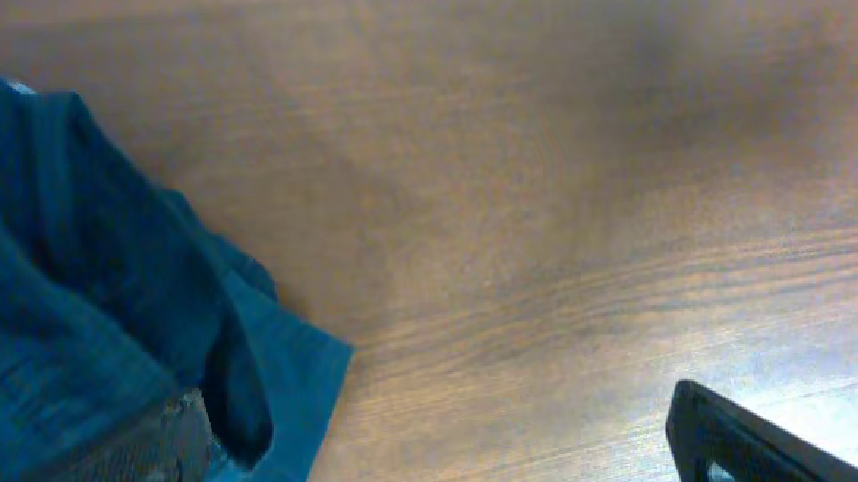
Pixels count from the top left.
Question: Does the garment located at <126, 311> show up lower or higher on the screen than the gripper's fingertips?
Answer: higher

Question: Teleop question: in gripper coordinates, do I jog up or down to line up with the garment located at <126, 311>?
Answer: down

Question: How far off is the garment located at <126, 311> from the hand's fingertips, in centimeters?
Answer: 16.5 centimeters

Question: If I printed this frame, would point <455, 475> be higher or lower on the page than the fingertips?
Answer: lower

